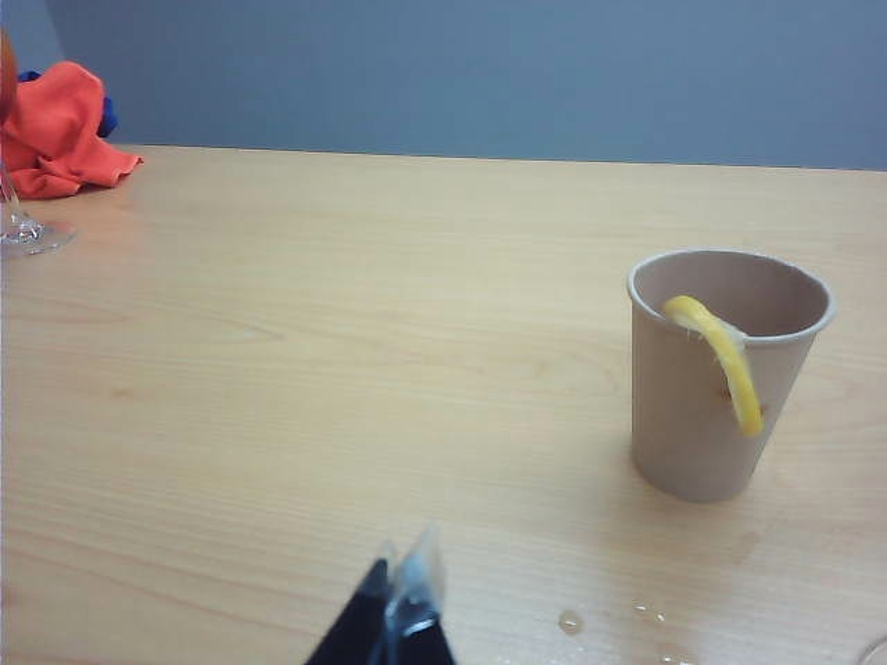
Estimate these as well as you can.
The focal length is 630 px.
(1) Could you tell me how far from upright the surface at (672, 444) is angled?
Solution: 9 degrees
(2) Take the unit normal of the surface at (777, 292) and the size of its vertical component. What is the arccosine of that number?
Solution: 81 degrees
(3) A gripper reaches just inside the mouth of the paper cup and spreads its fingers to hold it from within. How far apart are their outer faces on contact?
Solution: 71 millimetres
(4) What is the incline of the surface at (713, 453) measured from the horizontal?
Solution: 81 degrees
